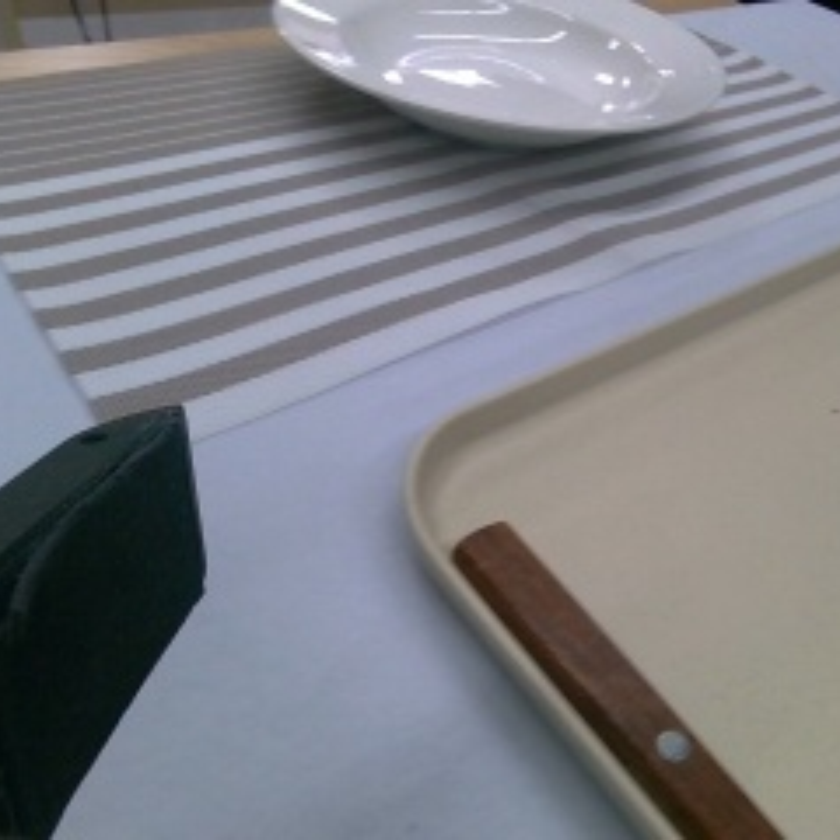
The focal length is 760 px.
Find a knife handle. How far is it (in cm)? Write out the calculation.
Pixel: (593, 684)
Opposite edges: (586, 721), (639, 675)
Size in pixels = √((639 − 586)² + (721 − 675)²) = 70 px
Actual size ≈ 1.4 cm
Distance = focal length × actual size / size in pixels = 760 × 1.4 / 70 = 15.2 cm
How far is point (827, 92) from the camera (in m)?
0.476
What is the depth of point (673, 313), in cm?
27.5
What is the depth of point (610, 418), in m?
0.224
